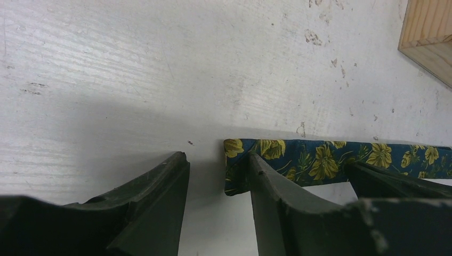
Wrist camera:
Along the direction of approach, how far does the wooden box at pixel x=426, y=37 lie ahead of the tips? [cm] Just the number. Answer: 15.0
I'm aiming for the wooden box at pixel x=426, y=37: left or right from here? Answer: right
